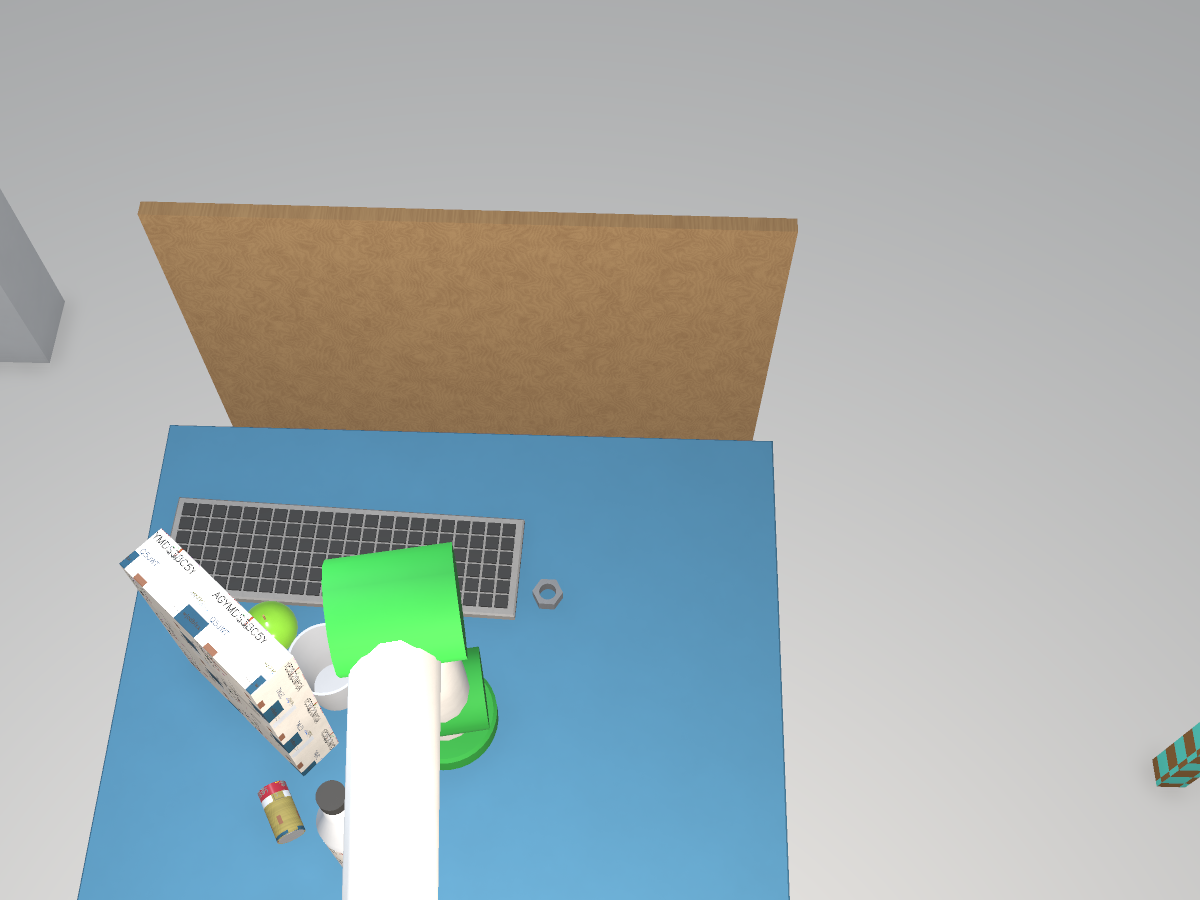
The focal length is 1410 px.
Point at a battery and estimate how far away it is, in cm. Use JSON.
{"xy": [281, 812], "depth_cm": 155.8}
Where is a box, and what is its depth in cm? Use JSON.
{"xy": [232, 650], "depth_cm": 137.4}
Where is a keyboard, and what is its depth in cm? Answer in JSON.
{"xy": [308, 535], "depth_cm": 173.5}
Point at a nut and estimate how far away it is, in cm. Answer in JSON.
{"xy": [544, 586], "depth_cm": 171.3}
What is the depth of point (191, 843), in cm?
157.3
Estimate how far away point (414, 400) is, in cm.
209.1
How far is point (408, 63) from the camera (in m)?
3.086
